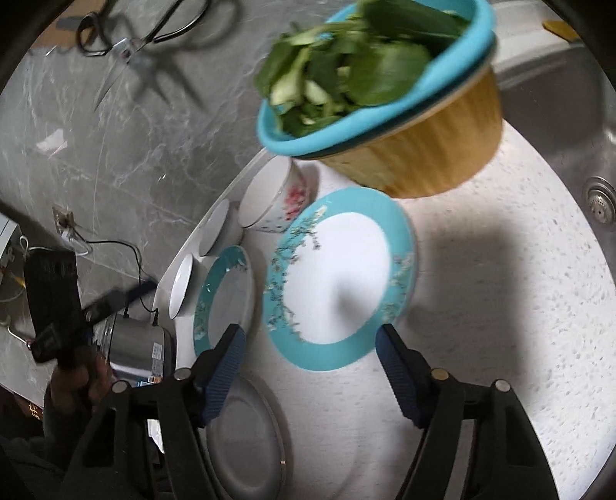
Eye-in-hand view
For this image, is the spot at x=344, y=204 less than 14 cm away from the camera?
no
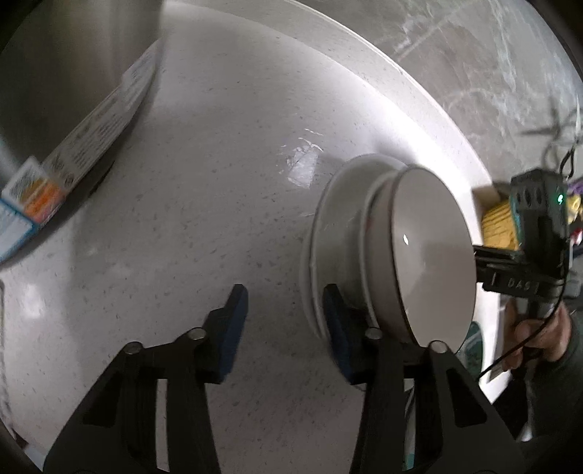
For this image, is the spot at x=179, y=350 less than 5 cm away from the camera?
no
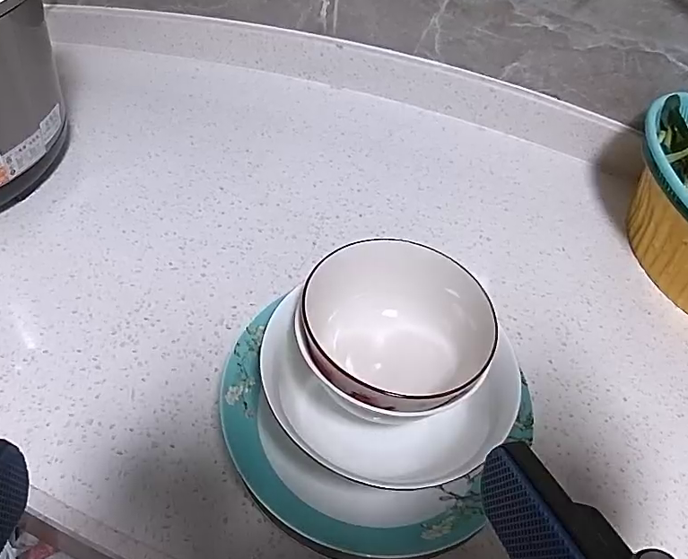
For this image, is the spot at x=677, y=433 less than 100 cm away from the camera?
yes
